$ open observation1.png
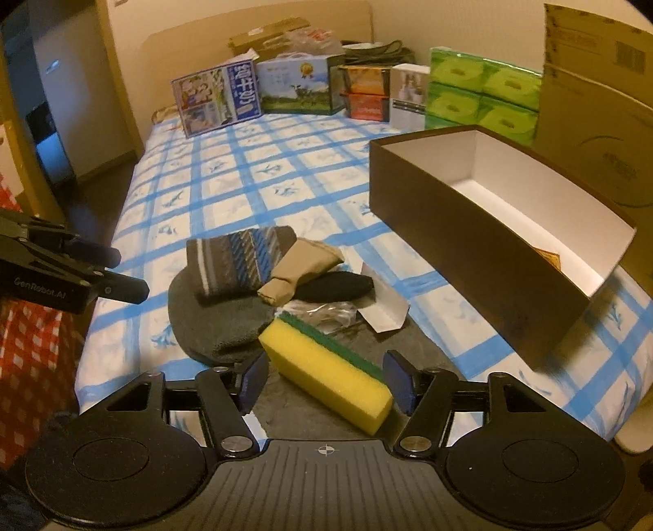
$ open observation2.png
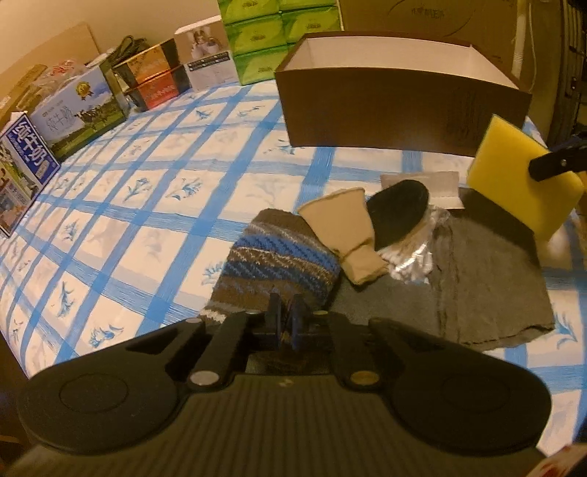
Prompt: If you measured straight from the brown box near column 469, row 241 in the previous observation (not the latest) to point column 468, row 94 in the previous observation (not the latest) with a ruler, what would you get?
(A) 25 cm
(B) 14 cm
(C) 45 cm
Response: C

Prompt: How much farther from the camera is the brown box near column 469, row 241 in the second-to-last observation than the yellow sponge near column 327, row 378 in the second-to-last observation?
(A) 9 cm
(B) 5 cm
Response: A

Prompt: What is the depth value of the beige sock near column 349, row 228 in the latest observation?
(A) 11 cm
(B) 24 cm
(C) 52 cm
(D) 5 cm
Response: B

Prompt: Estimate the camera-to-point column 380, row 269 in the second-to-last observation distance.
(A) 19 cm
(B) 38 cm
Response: B

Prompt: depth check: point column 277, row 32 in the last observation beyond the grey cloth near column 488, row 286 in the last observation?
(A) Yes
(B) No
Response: A

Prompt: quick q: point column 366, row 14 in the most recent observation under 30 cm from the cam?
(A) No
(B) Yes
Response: A

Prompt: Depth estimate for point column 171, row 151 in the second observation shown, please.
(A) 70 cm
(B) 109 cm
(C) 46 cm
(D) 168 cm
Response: C

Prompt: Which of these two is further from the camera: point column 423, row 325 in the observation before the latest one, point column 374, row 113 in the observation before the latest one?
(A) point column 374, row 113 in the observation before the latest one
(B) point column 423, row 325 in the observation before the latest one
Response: A

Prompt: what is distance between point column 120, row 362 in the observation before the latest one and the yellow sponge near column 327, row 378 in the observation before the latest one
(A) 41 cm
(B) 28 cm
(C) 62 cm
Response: B

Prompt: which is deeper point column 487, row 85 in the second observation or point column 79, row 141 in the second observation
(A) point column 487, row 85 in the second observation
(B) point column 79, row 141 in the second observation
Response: B

